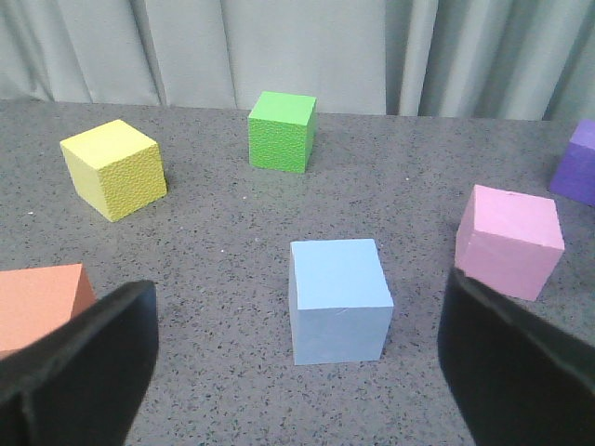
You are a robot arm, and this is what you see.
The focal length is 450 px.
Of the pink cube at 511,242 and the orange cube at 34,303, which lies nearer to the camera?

orange cube

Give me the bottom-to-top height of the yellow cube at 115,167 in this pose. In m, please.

0.061

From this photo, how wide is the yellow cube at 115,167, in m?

0.089

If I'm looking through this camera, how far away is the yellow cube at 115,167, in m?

0.392

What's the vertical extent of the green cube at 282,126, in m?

0.061

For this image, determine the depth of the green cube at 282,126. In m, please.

0.455

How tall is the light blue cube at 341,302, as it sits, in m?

0.061

